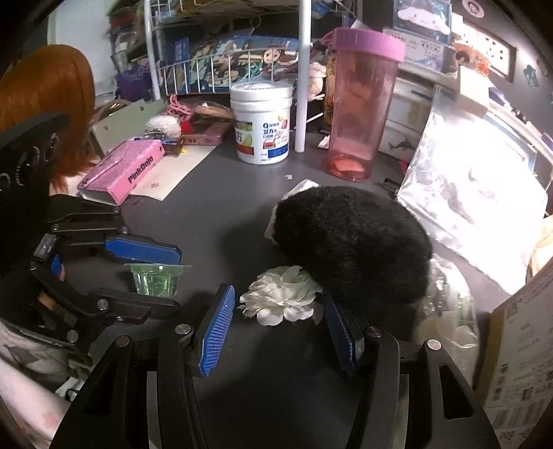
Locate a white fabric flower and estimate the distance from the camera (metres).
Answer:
[282,299], 0.105 metres

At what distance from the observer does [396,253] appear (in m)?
0.081

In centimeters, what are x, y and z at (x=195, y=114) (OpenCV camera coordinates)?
(-13.7, -20.8, 30.3)

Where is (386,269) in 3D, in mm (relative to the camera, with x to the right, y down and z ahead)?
(47, 14, 81)

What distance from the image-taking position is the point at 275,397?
0.096 m

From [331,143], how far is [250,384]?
23.6 centimetres

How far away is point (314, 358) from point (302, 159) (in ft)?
0.738

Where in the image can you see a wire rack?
(221, 69)

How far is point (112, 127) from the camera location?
26.3cm

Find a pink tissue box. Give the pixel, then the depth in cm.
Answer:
[123,169], 20.3 cm

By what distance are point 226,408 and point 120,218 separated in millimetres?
156

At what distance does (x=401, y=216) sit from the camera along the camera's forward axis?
3.72 inches

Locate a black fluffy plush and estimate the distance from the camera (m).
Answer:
(353, 242), 0.088 m

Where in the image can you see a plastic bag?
(474, 193)

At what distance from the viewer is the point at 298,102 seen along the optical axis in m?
0.218

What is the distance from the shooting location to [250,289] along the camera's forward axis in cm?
11.7

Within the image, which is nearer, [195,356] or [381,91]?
[195,356]

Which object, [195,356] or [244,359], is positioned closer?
[195,356]

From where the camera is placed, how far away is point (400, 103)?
0.698 ft

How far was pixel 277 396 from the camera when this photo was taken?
3.80 inches

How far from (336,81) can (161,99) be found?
1.239ft
